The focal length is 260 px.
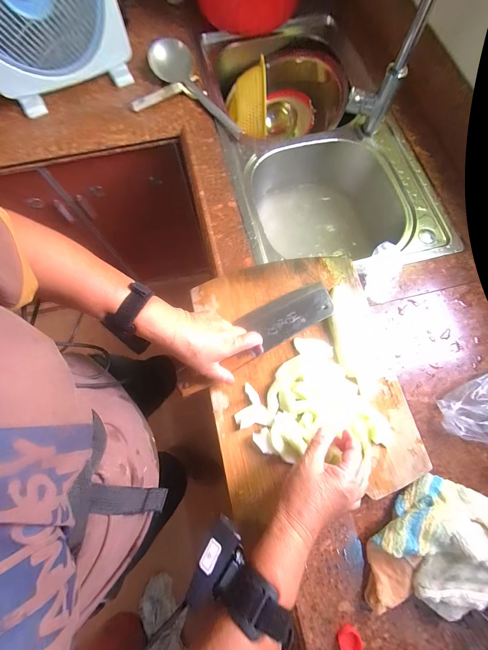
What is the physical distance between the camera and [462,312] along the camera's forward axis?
457 millimetres

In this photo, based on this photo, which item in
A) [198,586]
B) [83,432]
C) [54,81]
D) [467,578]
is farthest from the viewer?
[54,81]

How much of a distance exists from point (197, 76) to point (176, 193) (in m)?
0.265

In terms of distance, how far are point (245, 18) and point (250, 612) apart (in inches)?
44.18

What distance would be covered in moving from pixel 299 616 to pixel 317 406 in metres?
0.273

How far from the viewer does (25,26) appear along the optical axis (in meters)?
0.474

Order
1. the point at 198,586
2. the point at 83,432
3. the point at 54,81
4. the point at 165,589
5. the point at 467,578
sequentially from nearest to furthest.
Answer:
the point at 83,432 < the point at 198,586 < the point at 467,578 < the point at 54,81 < the point at 165,589

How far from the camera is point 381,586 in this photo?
33.6 cm

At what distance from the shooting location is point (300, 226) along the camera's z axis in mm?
652

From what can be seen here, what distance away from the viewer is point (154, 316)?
0.305 m

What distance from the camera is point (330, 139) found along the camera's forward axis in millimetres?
587

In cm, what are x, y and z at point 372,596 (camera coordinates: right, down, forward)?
(17.0, 36.1, 33.9)

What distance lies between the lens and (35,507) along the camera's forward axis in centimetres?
15.9

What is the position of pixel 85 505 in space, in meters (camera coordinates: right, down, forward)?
(-0.147, 0.168, 0.238)

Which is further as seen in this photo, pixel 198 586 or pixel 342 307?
pixel 342 307

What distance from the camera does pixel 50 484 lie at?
17.5cm

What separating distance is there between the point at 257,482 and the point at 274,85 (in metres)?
1.044

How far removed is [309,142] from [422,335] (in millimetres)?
483

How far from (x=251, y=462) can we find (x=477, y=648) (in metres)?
0.363

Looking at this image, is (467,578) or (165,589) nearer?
(467,578)

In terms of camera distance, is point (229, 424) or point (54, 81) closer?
point (229, 424)

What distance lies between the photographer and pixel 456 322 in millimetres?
453

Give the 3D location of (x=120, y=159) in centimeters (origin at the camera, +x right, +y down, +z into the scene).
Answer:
(-29.4, -39.5, 61.1)
